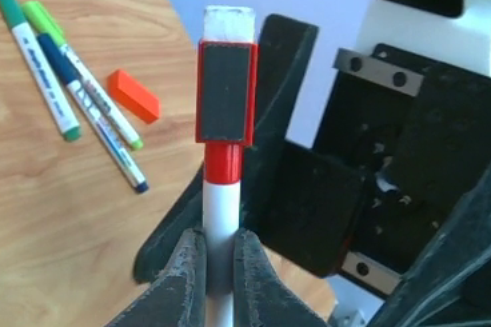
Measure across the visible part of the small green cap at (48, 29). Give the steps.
True span ≈ 3.9 cm
Opposite edges: (28, 3), (60, 45)
Span in the image = √((60 − 28)² + (45 − 3)²) = 53 px
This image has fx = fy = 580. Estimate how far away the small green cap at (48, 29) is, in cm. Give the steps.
Depth = focal length × true span ÷ span in the image = 580 × 3.9 ÷ 53 = 42.7 cm
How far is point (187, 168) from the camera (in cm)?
53.7
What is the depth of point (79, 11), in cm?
51.0
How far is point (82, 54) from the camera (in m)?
0.480
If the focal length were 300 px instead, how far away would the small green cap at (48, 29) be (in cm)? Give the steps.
Depth = focal length × true span ÷ span in the image = 300 × 3.9 ÷ 53 = 22.1 cm
